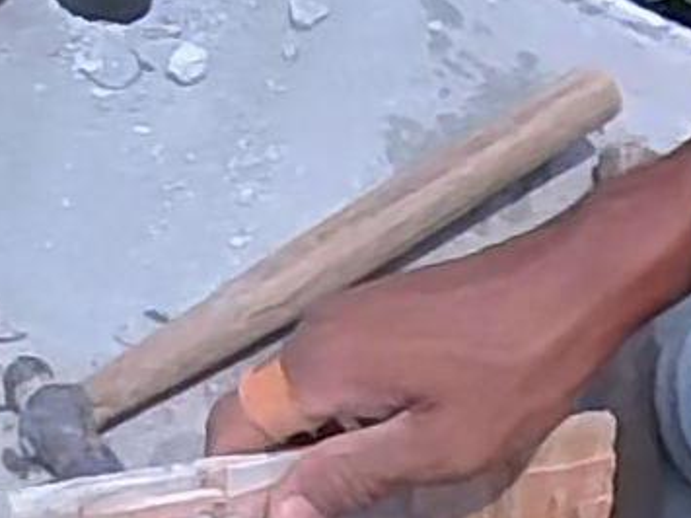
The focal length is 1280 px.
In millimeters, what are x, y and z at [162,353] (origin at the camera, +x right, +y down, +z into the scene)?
(-81, 42, 564)

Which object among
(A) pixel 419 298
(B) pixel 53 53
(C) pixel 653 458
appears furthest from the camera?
(B) pixel 53 53

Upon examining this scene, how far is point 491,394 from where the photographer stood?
0.41 meters

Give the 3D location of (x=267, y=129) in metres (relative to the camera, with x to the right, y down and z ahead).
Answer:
(-0.041, -0.068, 0.671)

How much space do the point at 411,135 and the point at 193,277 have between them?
0.14m

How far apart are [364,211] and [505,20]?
188mm

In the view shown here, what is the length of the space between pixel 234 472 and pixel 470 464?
0.08m

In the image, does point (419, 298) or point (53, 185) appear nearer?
point (419, 298)

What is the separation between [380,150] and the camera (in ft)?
2.21

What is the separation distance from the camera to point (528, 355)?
16.21 inches

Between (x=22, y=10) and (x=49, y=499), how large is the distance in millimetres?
361

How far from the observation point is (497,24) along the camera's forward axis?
733 mm

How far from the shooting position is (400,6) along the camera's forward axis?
0.73 m

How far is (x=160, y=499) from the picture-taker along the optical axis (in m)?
0.42

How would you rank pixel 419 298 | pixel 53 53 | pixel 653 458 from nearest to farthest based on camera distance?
pixel 419 298 → pixel 653 458 → pixel 53 53

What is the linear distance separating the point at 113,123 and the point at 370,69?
0.473 feet

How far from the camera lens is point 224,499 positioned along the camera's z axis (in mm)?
433

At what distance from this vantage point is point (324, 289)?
593 mm

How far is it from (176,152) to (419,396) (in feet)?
0.93

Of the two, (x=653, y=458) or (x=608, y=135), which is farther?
(x=608, y=135)

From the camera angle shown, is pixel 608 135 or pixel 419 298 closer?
pixel 419 298

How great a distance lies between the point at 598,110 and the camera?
2.114ft

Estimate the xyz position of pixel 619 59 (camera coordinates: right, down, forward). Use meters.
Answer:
(0.151, -0.111, 0.731)
